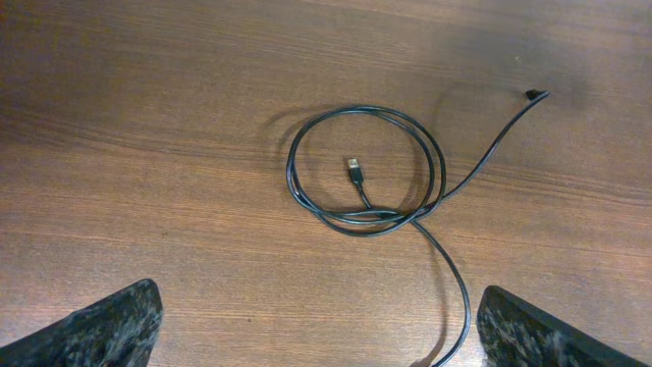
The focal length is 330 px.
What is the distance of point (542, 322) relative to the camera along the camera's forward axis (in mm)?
71

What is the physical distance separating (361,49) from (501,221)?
30.7 centimetres

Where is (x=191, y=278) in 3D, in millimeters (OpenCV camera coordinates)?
(-148, 102, 357)

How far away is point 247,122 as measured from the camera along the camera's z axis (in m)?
0.421

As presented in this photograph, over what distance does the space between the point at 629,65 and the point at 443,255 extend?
1.583 feet

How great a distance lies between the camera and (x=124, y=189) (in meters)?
0.375

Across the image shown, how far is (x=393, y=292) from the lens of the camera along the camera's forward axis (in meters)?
0.383

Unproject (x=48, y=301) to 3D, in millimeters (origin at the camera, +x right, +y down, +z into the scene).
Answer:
(-283, 119, 332)

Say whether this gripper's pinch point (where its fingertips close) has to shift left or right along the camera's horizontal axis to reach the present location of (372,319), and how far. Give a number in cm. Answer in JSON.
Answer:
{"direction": "right", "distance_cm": 5.2}

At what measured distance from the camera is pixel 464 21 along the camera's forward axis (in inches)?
20.69

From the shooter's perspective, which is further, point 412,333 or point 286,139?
point 286,139

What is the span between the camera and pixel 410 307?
1.247 feet

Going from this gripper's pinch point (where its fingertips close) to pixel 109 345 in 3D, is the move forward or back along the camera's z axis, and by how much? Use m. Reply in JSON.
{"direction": "back", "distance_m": 0.024}

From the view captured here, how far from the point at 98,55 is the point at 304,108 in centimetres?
27.2

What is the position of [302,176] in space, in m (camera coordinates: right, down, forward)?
(-0.031, -0.009, 0.410)

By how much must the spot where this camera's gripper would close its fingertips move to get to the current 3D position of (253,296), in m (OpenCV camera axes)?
(-0.080, 0.088, 0.265)

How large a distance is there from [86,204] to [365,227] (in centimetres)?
31.8

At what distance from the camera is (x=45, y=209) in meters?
0.357

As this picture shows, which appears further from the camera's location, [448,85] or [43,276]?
[448,85]

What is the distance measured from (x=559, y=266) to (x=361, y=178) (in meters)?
0.280

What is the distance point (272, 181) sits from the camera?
40.2cm

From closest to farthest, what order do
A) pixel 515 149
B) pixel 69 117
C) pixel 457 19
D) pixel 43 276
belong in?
pixel 43 276, pixel 69 117, pixel 515 149, pixel 457 19

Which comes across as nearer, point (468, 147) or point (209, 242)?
point (209, 242)

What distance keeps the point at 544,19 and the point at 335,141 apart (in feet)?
1.432

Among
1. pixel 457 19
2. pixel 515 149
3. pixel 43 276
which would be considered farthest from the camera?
pixel 457 19

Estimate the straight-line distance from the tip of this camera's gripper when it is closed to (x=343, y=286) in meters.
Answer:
0.294

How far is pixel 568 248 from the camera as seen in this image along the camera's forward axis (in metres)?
0.430
